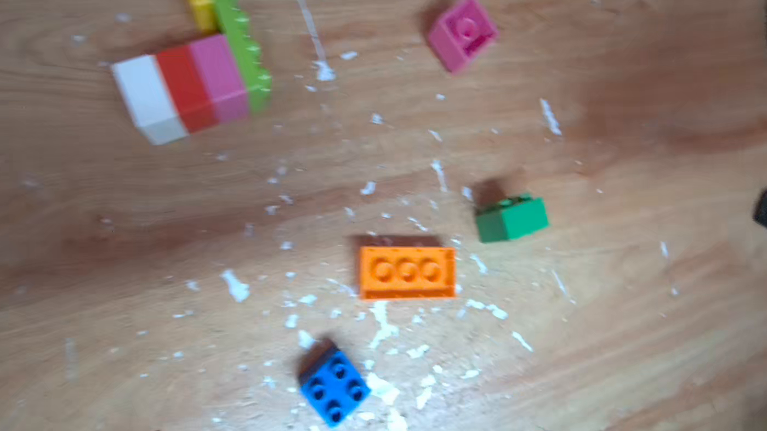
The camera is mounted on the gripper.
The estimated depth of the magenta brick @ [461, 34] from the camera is 9.6 inches.
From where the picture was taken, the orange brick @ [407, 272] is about 9.4 inches away.
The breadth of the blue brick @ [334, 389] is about 1.2 inches.
